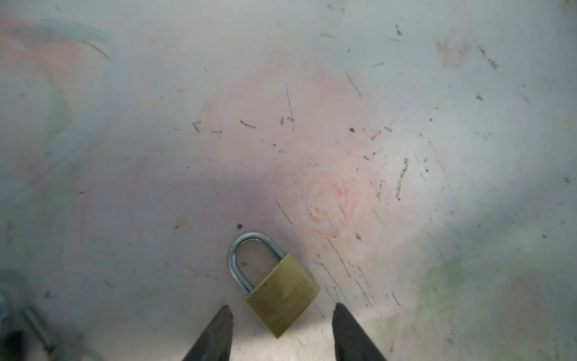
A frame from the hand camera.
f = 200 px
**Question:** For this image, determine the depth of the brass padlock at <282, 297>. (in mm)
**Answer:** 110mm

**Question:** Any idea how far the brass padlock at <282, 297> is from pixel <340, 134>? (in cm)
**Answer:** 10.2cm

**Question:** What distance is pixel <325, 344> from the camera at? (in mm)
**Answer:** 119mm

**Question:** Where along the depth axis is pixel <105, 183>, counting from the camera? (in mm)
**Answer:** 115mm

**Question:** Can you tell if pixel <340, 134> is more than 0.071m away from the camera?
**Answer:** yep

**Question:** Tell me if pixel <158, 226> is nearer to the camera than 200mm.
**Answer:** yep

